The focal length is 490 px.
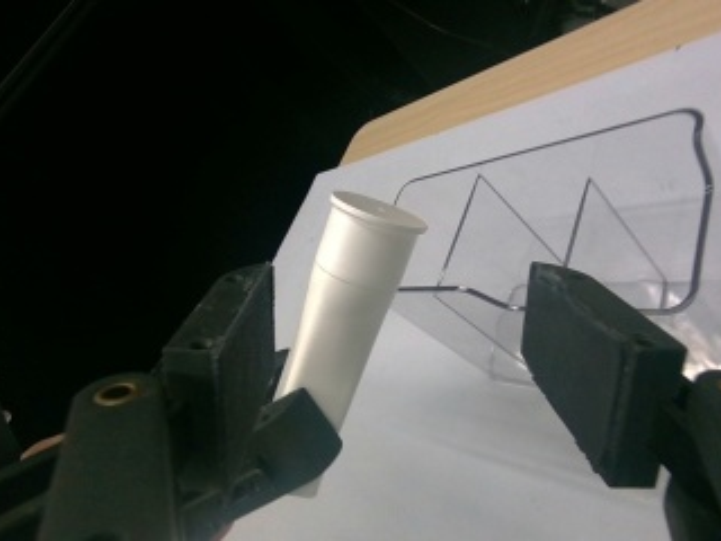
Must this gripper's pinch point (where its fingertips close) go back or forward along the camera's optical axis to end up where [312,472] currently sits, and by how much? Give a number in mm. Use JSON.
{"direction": "forward", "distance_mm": 27}

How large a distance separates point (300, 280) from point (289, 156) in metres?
0.896

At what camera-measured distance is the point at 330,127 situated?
1.377m

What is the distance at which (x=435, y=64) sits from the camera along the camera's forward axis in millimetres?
1460

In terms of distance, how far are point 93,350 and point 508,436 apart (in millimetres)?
1110

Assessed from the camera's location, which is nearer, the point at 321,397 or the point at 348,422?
the point at 321,397

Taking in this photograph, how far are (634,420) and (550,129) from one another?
0.316 m

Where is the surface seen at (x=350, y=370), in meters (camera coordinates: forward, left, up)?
(0.152, 0.003, -0.031)

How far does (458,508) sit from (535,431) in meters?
0.054

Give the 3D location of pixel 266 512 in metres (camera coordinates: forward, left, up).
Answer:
(0.343, 0.066, -0.170)

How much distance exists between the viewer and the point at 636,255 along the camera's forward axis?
215 millimetres

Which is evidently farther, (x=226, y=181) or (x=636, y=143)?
(x=226, y=181)

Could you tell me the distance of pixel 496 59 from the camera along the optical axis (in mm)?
1416

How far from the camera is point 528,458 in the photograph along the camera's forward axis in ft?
0.753

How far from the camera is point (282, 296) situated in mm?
502

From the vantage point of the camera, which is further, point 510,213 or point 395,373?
point 395,373

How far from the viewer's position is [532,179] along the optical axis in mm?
197

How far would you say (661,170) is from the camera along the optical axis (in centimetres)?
16.5

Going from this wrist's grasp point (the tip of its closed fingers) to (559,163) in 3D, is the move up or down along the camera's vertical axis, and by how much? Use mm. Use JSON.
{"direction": "up", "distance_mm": 47}

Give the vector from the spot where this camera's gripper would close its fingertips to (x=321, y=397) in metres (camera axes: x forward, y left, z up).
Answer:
(0.040, 0.020, -0.033)

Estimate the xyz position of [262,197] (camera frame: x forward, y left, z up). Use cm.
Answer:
(128.4, 25.8, 19.2)

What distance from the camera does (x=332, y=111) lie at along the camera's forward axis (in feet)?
4.521

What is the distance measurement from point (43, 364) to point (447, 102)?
3.390 feet

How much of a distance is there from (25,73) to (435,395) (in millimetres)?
1134

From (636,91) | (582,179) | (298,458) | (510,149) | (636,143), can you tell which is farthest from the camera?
(510,149)

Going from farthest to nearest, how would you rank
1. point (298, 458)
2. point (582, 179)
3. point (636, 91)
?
point (636, 91) → point (582, 179) → point (298, 458)

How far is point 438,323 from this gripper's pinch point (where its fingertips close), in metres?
0.111
